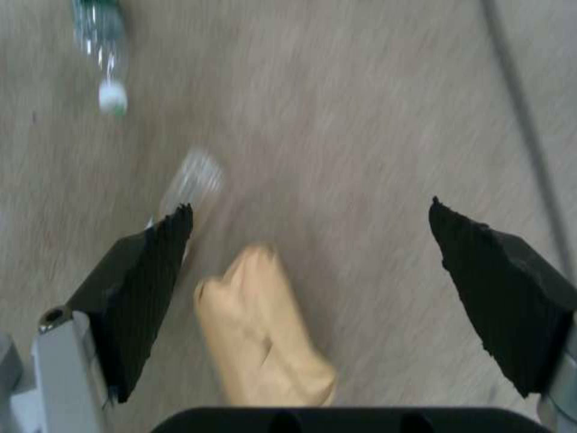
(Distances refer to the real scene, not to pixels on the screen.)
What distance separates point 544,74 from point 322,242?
30.8 centimetres

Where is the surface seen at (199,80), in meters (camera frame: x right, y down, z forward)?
(-0.120, -0.136, 0.384)

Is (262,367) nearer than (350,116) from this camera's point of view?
Yes

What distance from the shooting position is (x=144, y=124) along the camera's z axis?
382mm

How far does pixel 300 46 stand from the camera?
1.243 ft

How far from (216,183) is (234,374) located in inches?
6.95

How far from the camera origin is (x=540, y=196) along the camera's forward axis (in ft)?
1.09

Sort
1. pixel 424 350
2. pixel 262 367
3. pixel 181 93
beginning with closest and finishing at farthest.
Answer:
1. pixel 262 367
2. pixel 424 350
3. pixel 181 93

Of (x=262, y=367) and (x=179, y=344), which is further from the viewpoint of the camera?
(x=179, y=344)

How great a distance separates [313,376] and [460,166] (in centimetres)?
25.0

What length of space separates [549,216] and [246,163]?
1.157ft

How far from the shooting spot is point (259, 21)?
1.274 ft

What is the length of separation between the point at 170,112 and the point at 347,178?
0.24m

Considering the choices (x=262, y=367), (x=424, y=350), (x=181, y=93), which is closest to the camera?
(x=262, y=367)

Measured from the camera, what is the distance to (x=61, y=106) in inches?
15.60

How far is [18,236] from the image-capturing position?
1.236 ft

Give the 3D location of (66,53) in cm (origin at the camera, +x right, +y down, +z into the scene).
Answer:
(-31.4, -17.5, 40.7)

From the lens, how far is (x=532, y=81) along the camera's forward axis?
350 millimetres

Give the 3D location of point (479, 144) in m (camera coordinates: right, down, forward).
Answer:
(0.226, -0.067, 0.345)

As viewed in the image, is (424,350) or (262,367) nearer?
(262,367)

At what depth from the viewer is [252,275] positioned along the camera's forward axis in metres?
0.27

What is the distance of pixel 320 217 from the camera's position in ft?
1.14

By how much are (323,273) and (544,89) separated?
31.2 centimetres
